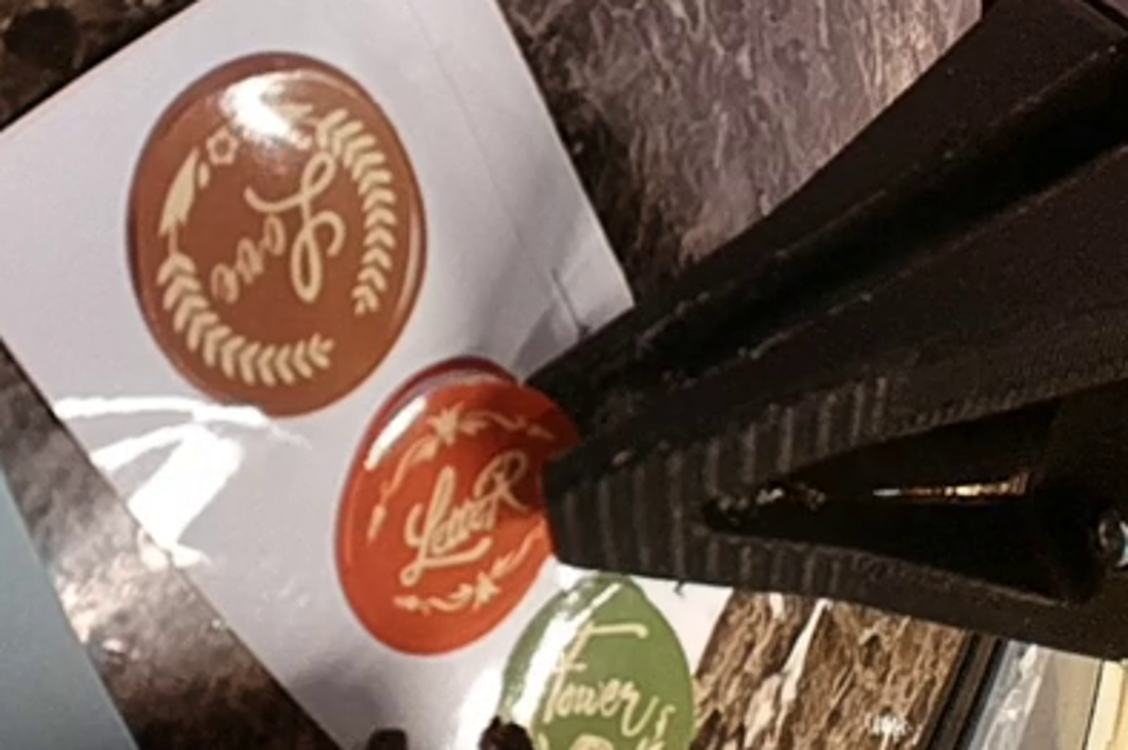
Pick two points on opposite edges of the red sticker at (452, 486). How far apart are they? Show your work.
Real size ~ 3.2 cm
Opposite edges: (424, 657), (474, 361)
Size in the image = sqrt((474 - 424)**2 + (657 - 361)**2) = 300 px
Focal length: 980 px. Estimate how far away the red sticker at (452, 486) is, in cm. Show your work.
Distance from the camera = focal length * real size / size in the image = 980 * 3.2 / 300 = 10.5 cm
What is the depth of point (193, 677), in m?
0.080
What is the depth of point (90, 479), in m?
0.074
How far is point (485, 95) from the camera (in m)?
0.108
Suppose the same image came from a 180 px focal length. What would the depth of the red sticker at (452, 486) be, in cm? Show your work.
Distance from the camera = focal length * real size / size in the image = 180 * 3.2 / 300 = 1.9 cm
